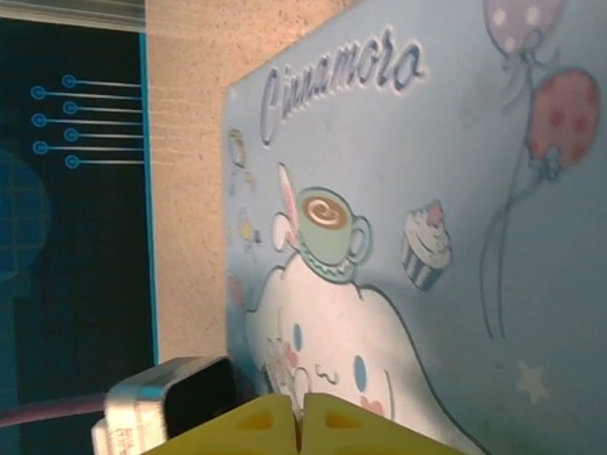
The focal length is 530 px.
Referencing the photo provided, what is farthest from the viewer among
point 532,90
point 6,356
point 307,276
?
point 6,356

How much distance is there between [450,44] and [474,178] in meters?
0.027

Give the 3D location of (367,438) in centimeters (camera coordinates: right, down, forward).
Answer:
(0.9, 2.9, 7.4)

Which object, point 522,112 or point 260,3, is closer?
point 522,112

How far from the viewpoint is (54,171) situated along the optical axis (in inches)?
27.71

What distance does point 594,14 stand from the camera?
0.078 m

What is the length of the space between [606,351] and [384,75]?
7.2 centimetres

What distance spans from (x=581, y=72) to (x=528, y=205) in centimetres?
2.2

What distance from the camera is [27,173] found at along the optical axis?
688mm

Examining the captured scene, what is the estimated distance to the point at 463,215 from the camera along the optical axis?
0.101m

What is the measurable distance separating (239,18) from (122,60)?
419 millimetres

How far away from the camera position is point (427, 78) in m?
0.108

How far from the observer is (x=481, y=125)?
0.317 feet

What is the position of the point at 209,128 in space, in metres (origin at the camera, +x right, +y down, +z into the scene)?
(-0.082, -0.087, 0.464)

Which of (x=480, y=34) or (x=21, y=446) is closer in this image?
(x=480, y=34)

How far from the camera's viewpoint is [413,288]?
0.378 ft

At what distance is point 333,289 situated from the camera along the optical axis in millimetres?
144
